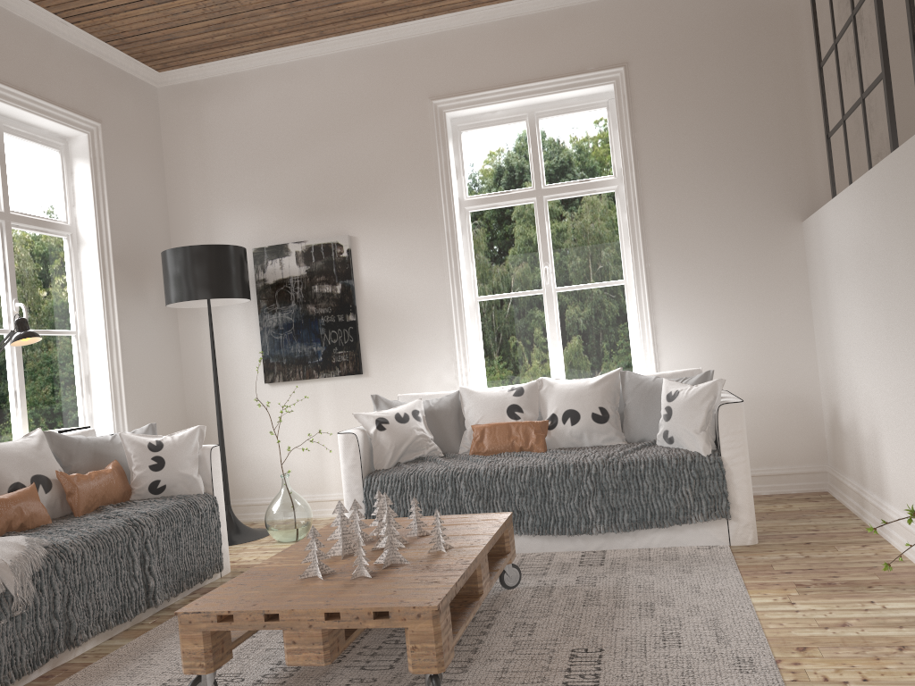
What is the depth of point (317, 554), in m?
2.47
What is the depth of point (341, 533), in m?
2.71
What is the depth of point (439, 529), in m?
2.65
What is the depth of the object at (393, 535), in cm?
256.8
